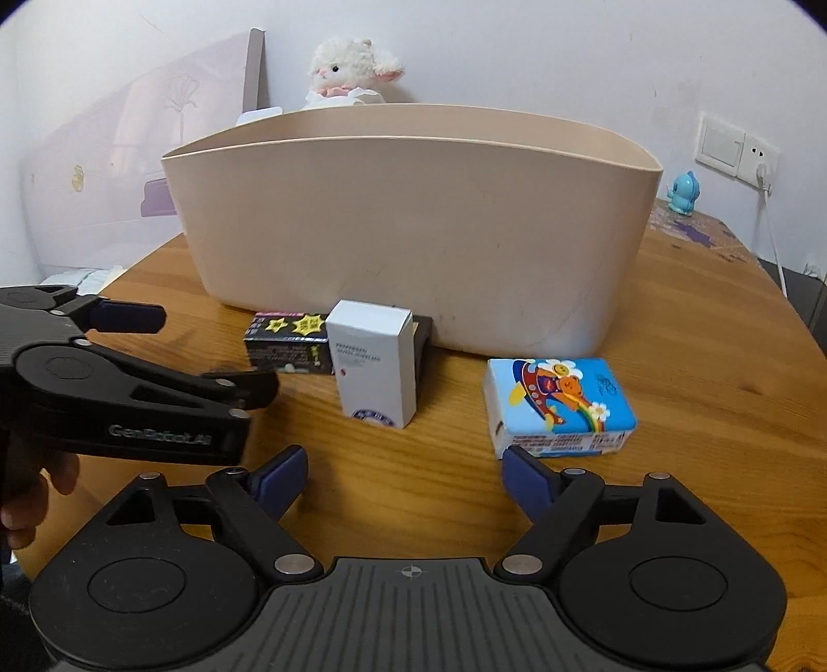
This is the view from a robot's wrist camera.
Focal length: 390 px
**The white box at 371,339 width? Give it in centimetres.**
Probably around 3.4 cm.

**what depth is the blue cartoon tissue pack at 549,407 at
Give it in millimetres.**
Approximately 159 mm.

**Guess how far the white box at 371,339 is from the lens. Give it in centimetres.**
About 14.7 cm.

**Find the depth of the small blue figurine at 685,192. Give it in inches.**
17.2 in.

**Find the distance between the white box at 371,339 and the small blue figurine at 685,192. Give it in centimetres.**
Just about 58.0 cm.

